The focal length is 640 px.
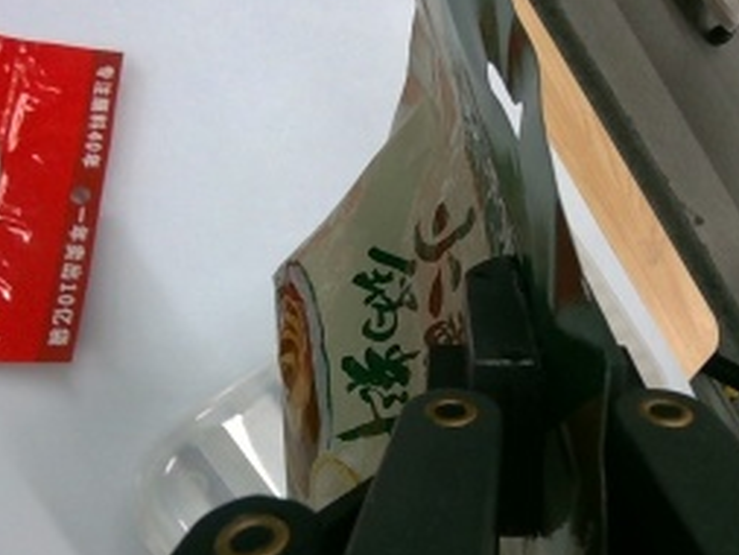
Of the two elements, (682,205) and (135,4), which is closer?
(135,4)

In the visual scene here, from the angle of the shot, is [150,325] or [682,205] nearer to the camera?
[150,325]

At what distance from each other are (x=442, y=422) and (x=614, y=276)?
0.42 m

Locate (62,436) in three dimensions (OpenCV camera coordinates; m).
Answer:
(-0.129, 0.068, 0.293)

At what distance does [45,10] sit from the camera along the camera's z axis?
34.1cm

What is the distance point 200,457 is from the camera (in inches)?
12.25

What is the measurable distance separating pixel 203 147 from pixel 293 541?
12.64 inches

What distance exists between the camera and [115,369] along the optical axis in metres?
0.31

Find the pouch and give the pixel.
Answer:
(387,325)

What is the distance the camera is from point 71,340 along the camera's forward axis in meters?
0.29

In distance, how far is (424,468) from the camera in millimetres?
62

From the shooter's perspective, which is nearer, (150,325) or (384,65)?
(150,325)

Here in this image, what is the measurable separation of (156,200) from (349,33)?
169 millimetres

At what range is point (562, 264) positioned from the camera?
0.281ft

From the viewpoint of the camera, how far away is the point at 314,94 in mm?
389

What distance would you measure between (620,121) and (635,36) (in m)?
0.29

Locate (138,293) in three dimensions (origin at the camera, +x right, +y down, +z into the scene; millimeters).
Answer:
(-108, 7, 321)

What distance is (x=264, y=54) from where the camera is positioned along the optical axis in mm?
384
